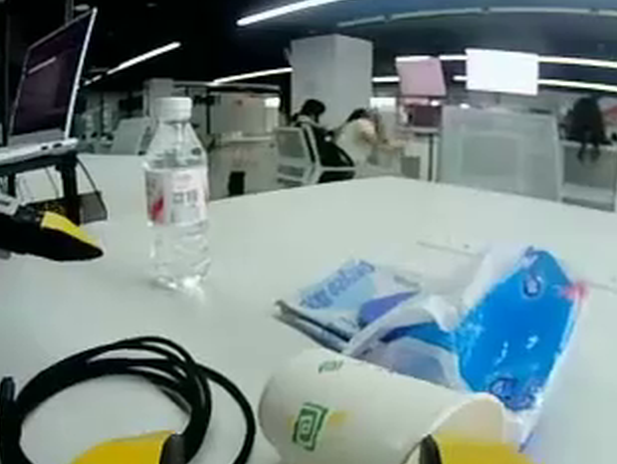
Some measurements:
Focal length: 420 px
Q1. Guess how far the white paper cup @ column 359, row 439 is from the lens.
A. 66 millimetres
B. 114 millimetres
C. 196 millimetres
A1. B

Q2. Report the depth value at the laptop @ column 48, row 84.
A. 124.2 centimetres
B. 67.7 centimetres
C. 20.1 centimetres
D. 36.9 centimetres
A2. B

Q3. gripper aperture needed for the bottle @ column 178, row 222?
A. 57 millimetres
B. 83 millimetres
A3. A

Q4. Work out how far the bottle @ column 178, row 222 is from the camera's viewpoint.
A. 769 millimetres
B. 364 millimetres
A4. B

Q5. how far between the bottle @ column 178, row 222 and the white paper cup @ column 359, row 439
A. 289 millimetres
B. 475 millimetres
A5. A

